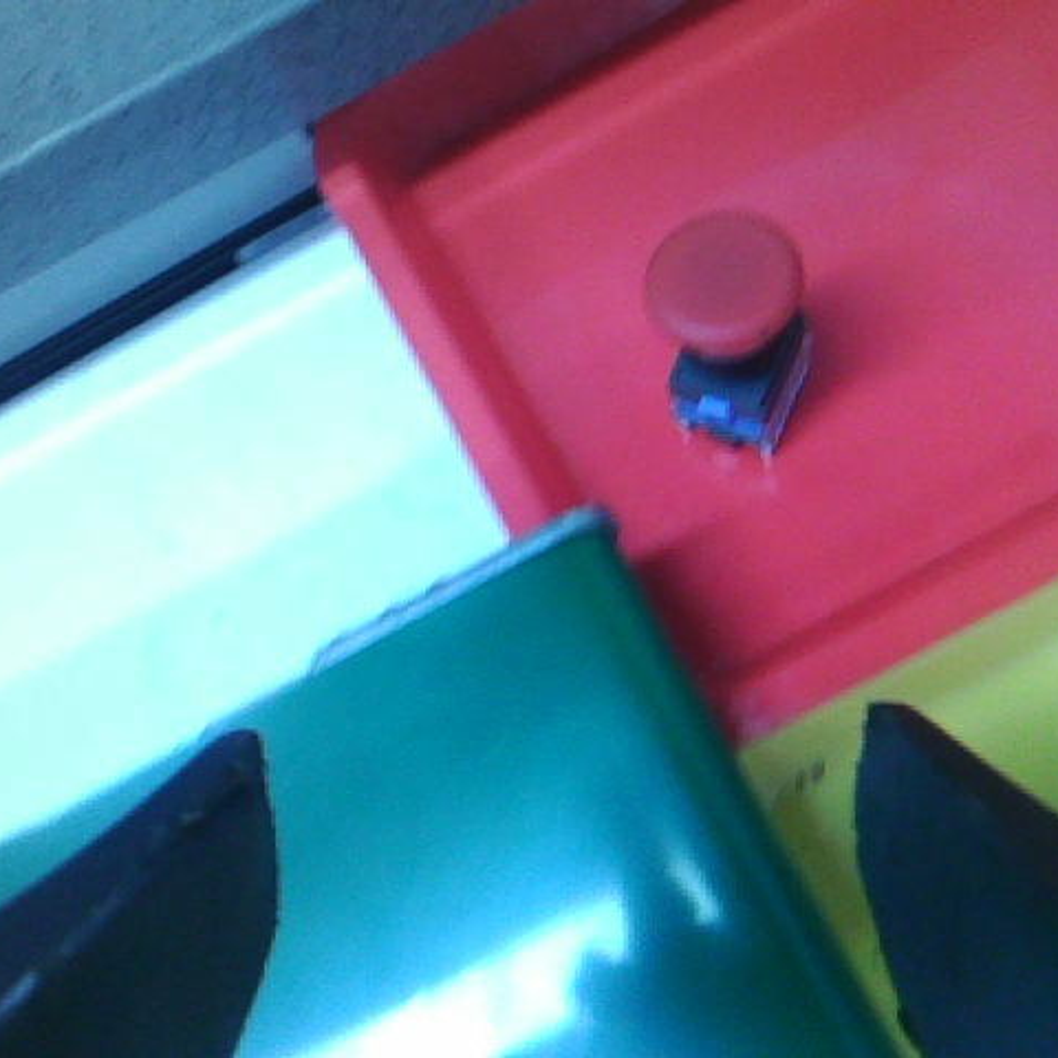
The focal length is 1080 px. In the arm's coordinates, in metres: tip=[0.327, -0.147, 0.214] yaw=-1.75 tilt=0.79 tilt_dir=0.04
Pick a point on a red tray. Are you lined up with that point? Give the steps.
Red tray: at (1015, 188)
Going straight down, the gripper lands at: (703, 882)
Offset right in the picture ≈ 0.103 m
Offset up in the picture ≈ 0.202 m
Picture right, in the arm's axes = (cos(yaw), sin(yaw)) = (cos(-1.75), sin(-1.75)) = (-0.178, -0.984)
Picture up, in the arm's axes = (-sin(yaw), cos(yaw)) = (0.984, -0.178)
Move = offset right · picture right + offset up · picture up = 0.103 · (-0.178, -0.984) + 0.202 · (0.984, -0.178) = (0.180, -0.137) m
Goal = tip + move = (0.327, -0.147) + (0.180, -0.137) = (0.507, -0.284) m
Distance to move = √(0.180² + (-0.137)²) = 0.226 m
Lined up (within 0.02 m)? 0.226 ≥ 0.02, so no
